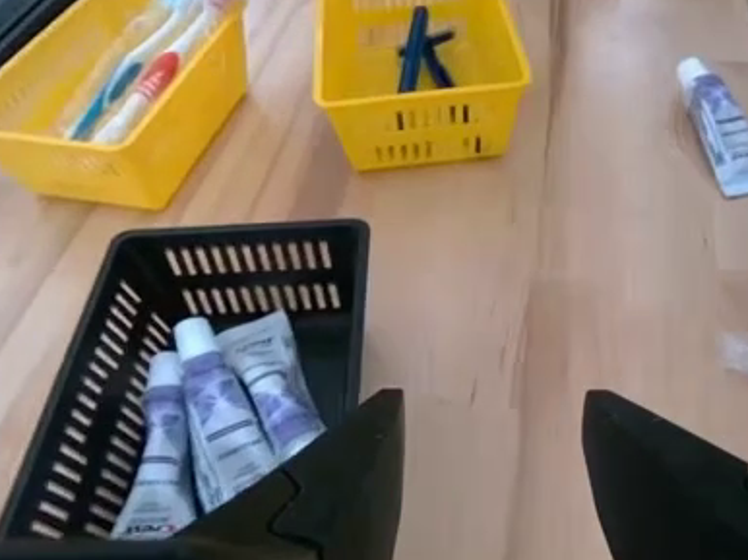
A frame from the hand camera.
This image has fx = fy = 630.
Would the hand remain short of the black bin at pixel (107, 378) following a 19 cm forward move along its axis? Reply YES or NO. NO.
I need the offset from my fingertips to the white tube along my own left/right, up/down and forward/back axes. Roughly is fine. For the jaws to reach the white tube, they need to travel 15 cm to the right, 3 cm up and 27 cm forward.
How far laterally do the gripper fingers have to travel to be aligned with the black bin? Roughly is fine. Lining my fingers up with the black bin takes a sideways move of 14 cm to the left.
